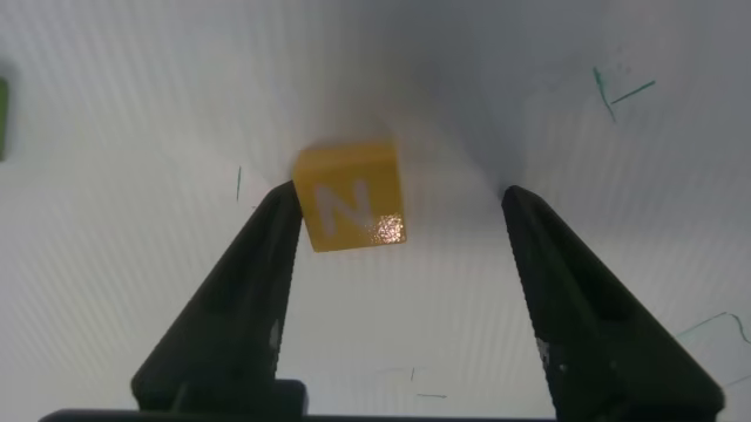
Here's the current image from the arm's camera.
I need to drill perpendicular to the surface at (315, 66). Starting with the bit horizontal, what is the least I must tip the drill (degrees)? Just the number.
90
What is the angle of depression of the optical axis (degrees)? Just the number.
60
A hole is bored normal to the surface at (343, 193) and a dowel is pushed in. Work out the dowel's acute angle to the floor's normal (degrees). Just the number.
3
